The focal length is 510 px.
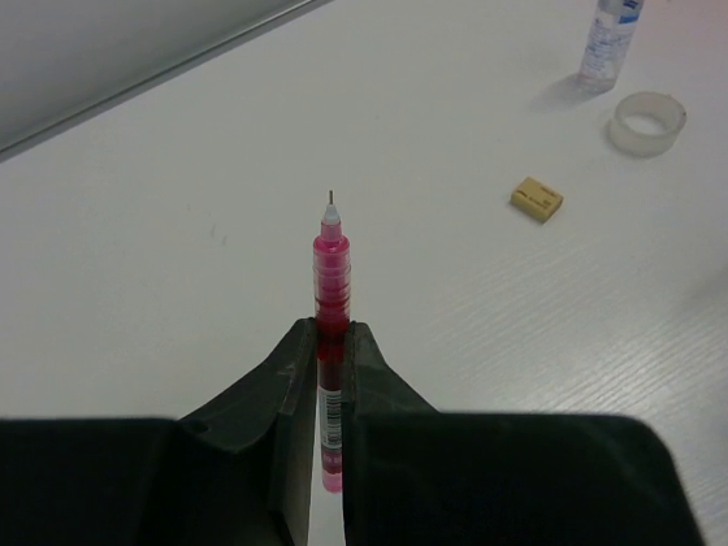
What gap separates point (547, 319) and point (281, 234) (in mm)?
217

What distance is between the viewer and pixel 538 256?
1.233 feet

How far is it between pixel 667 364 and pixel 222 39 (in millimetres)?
557

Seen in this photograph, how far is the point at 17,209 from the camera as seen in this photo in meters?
0.490

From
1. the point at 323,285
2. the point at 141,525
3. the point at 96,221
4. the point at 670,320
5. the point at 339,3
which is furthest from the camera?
the point at 339,3

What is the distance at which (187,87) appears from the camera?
1.745ft

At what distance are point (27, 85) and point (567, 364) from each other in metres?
0.616

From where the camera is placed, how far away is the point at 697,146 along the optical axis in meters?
0.398

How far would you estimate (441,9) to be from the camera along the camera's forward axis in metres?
0.524

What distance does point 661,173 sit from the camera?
39.2cm

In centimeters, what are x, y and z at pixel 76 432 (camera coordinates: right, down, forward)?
(-2.0, 1.1, 3.4)

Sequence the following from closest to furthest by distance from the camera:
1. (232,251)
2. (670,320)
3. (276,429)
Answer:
(276,429) < (670,320) < (232,251)

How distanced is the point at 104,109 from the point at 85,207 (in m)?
0.161

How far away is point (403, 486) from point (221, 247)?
41.3 centimetres

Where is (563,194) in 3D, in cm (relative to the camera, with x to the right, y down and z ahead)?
(15.5, -6.1, 39.7)

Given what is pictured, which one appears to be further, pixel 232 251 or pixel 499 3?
pixel 499 3

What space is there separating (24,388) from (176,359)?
0.429ft

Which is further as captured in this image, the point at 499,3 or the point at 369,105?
the point at 499,3

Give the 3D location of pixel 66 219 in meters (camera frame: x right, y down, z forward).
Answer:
(-0.283, -0.051, 0.473)

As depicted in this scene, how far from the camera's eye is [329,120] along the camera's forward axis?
1.559ft

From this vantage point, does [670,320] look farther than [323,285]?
Yes

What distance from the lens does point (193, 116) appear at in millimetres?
509

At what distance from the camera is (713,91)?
16.53 inches
